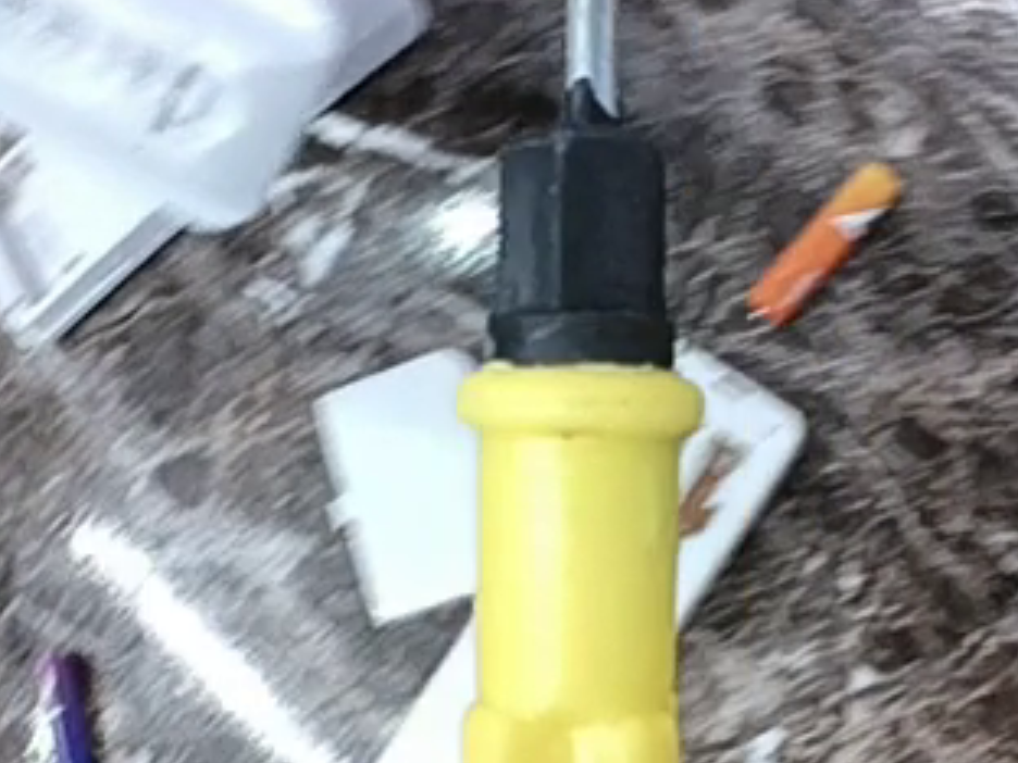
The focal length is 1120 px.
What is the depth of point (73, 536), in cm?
27.3
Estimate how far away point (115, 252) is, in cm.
26.7
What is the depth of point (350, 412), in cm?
25.0
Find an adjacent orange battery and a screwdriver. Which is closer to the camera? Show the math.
Adjacent orange battery: at (872, 190), depth ≈ 23.4 cm
Screwdriver: at (582, 412), depth ≈ 7.8 cm
Comparison: 7.8 < 23.4
Closer to the camera: screwdriver
